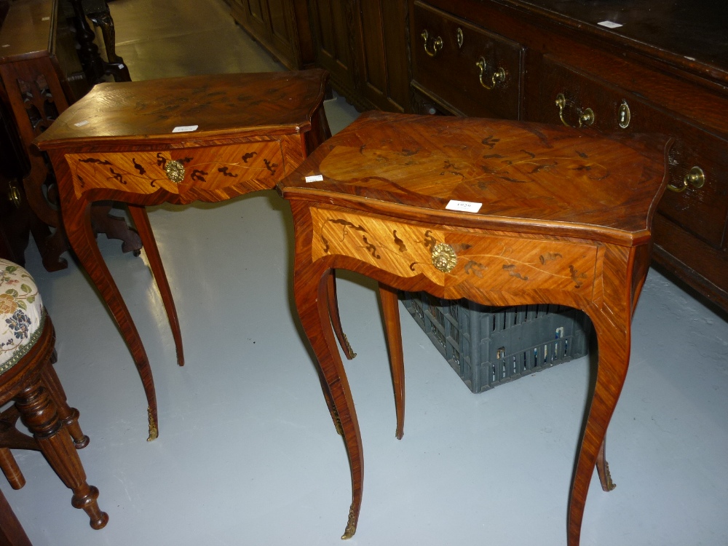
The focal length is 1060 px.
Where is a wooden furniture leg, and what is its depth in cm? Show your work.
Location: (330, 370)
Edges: (302, 258), (352, 536)
Size in pixels = sqrt((352 - 302)**2 + (536 - 258)**2) = 282 px
Physical size ~ 46.9 cm
Depth = focal length * physical size / size in pixels = 1060 * 46.9 / 282 = 176.3 cm
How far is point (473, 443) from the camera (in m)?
2.091
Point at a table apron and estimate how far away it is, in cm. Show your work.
Location: (467, 249)
Edges: (312, 236), (600, 273)
Size in pixels = sqrt((600 - 312)**2 + (273 - 236)**2) = 290 px
Physical size ~ 42.4 cm
Depth = focal length * physical size / size in pixels = 1060 * 42.4 / 290 = 155.0 cm
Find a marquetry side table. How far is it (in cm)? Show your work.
Location: (175, 163)
Edges: (70, 244), (321, 70)
Size in pixels = sqrt((321 - 70)**2 + (244 - 70)**2) = 305 px
Physical size ~ 55.2 cm
Depth = focal length * physical size / size in pixels = 1060 * 55.2 / 305 = 191.8 cm
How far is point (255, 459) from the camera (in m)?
2.131
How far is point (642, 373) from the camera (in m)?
2.201
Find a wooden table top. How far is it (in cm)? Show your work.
Location: (491, 176)
Edges: (284, 179), (662, 188)
Size in pixels = sqrt((662 - 284)**2 + (188 - 179)**2) = 378 px
Physical size ~ 56.8 cm
Depth = focal length * physical size / size in pixels = 1060 * 56.8 / 378 = 159.3 cm
